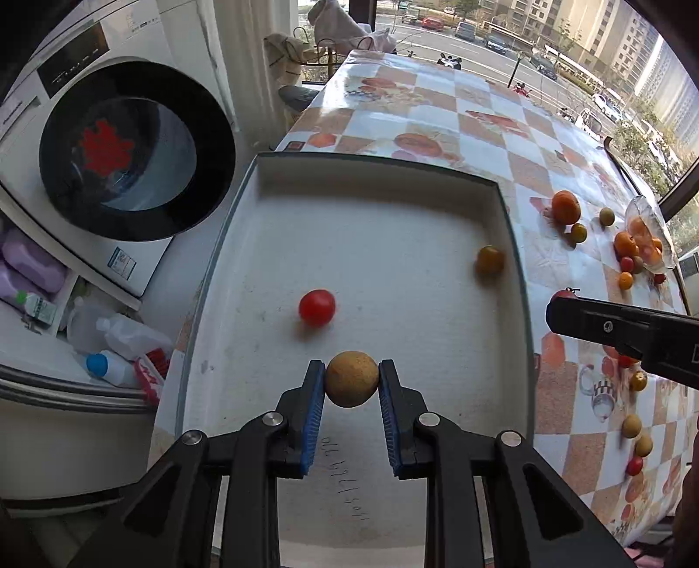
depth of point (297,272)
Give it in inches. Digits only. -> 7.4
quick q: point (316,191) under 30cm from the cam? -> Yes
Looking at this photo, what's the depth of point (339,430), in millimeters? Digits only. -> 150
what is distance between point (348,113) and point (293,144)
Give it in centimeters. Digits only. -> 8.7
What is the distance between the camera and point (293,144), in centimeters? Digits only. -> 24.9
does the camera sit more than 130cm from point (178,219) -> No
